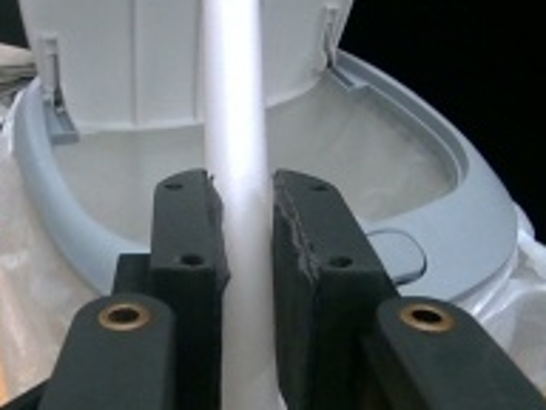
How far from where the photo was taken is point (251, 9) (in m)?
0.13

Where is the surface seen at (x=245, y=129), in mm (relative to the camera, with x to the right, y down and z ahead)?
(-6, -14, 120)

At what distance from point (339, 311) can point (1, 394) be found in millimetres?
407

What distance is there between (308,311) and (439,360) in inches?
0.80

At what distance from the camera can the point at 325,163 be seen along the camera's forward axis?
342 millimetres

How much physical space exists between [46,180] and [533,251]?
183mm

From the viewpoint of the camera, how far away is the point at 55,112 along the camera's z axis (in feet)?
0.88

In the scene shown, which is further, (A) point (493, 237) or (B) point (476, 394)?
(A) point (493, 237)

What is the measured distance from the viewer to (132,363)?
2.59 inches

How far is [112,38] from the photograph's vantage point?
0.27m

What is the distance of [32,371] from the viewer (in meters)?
0.25

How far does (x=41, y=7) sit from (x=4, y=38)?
1.85 metres

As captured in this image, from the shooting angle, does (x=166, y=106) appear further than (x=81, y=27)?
Yes

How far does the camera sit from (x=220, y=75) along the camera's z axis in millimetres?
124

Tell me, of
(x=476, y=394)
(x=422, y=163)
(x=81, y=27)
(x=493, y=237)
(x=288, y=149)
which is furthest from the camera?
(x=288, y=149)

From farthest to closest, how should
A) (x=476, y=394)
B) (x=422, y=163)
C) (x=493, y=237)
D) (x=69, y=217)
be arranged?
(x=422, y=163) > (x=493, y=237) > (x=69, y=217) > (x=476, y=394)

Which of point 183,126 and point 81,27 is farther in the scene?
point 183,126

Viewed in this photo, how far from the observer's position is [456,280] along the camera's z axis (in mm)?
214

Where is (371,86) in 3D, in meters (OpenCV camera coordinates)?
(0.048, -0.059, 0.323)

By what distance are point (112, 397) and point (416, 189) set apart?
0.26 metres

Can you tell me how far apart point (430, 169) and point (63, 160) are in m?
0.17

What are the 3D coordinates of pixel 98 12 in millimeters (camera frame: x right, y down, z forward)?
(-75, -82, 262)

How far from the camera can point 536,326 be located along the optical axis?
245 mm
